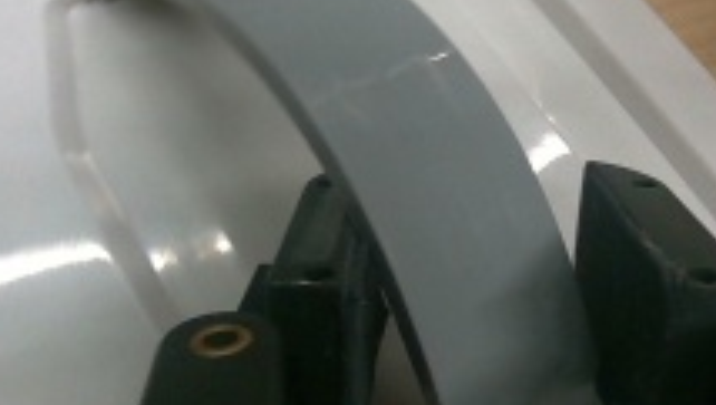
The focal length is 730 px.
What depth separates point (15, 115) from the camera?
5.19 inches

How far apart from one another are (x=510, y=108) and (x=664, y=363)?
0.076 meters

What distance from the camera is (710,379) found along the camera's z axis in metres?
0.072

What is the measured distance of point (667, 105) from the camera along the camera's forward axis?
0.460 ft

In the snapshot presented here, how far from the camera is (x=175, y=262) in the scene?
125 mm

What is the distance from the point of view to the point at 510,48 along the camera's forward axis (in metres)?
0.146

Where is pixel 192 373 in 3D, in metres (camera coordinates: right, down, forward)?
(-0.015, 0.015, 0.066)

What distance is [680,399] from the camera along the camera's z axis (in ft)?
0.240

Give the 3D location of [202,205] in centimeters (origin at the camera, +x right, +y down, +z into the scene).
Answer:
(-2.6, 0.1, 12.5)

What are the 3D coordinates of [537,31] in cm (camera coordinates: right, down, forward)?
(3.7, -3.5, 14.8)

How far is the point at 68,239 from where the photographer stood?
0.409ft

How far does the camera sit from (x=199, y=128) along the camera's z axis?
0.401ft

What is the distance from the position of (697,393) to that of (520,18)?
9.6 centimetres

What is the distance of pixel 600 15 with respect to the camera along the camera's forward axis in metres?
0.150

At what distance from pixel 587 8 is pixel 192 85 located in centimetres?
8.4

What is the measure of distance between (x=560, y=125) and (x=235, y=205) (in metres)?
0.063

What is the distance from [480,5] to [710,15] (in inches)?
2.16
